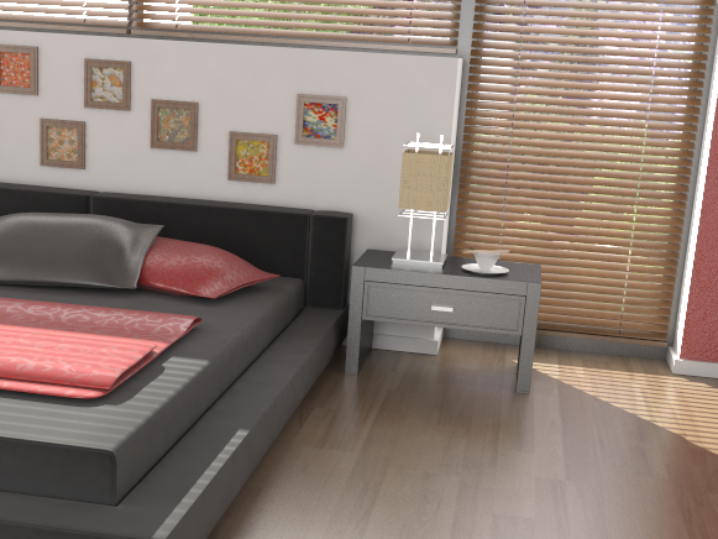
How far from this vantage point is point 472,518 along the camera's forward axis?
291 cm

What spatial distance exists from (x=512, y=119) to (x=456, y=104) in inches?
10.5

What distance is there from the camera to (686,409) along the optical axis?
4036 millimetres

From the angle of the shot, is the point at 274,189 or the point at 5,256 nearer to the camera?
the point at 5,256

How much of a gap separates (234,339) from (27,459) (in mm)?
1073

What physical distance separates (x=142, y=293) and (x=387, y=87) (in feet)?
4.27

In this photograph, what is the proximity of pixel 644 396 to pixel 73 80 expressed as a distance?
8.67ft

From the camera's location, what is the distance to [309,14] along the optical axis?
4.70m

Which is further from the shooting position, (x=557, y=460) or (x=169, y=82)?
(x=169, y=82)

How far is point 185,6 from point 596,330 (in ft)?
7.43

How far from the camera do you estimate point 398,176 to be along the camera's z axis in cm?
447

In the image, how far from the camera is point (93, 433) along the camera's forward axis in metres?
2.46

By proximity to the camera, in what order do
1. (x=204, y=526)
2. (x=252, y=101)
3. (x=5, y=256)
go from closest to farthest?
(x=204, y=526) → (x=5, y=256) → (x=252, y=101)

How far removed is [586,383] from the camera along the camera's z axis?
4285 mm

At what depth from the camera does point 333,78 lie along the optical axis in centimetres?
444

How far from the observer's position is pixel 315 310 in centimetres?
438

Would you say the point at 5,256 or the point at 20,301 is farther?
the point at 5,256

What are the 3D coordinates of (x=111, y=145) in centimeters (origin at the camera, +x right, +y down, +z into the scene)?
(-104, -52, 463)

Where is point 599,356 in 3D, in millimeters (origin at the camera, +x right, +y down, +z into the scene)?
(1033, 375, 4722)

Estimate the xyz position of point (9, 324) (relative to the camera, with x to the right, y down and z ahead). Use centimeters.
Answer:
(-105, 16, 326)

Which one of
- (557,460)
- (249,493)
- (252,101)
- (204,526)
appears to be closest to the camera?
(204,526)

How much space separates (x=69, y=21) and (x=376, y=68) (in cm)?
143

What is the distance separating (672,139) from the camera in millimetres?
4545
